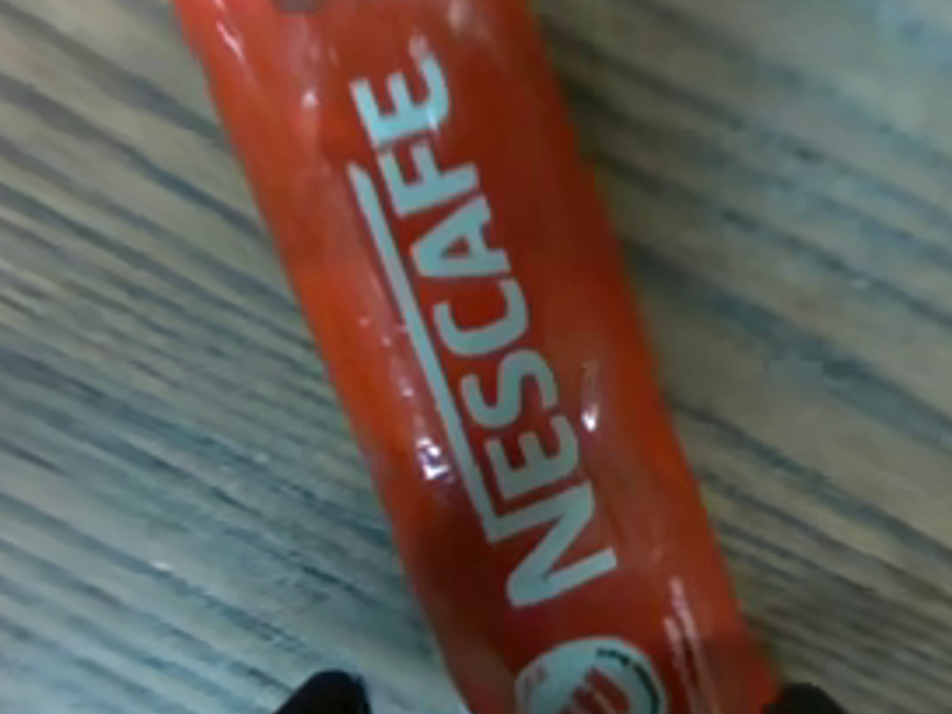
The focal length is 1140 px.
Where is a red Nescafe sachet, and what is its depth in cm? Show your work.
Location: (449, 292)
Opposite edges: (307, 313), (600, 206)
Size in pixels = sqrt((600 - 307)^2 + (313 - 206)^2) = 312 px
True size ≈ 2.6 cm
Distance = focal length * true size / size in pixels = 1140 * 2.6 / 312 = 9.5 cm
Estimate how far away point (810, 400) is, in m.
0.109
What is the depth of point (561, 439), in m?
0.095
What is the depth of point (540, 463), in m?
0.095
